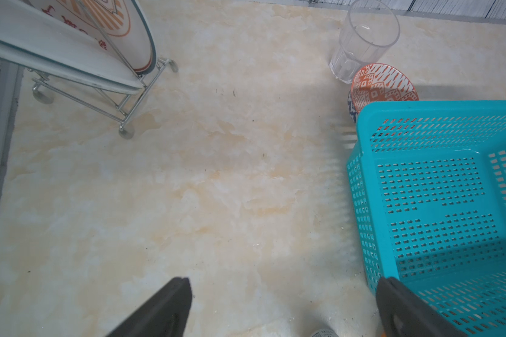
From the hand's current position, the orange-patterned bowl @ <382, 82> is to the right.
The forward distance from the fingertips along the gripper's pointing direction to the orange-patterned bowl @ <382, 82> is 28.8 cm.
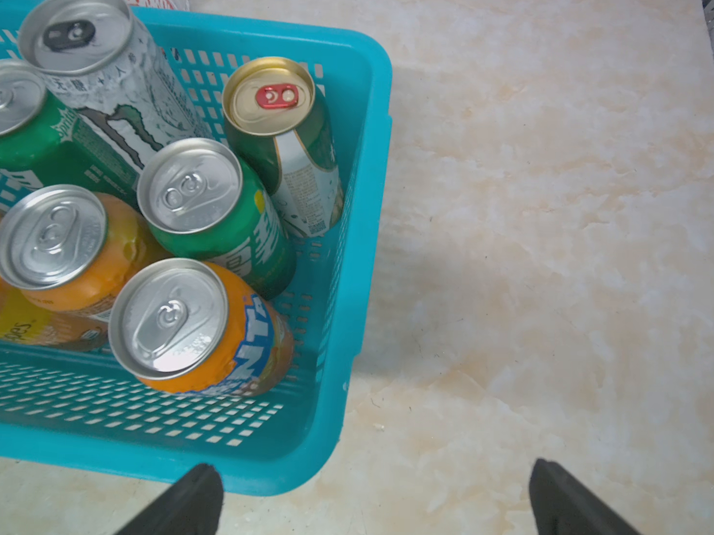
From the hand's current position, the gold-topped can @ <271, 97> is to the left.
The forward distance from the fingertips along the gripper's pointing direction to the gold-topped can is 14.7 cm.
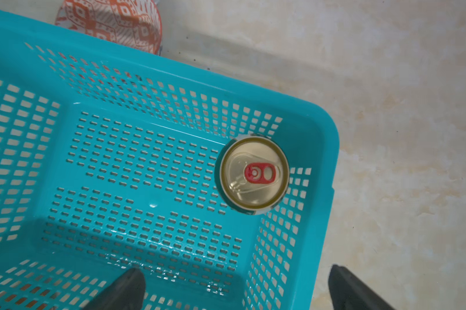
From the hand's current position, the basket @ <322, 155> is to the right.
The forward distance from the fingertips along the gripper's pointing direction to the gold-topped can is 7.0 cm.
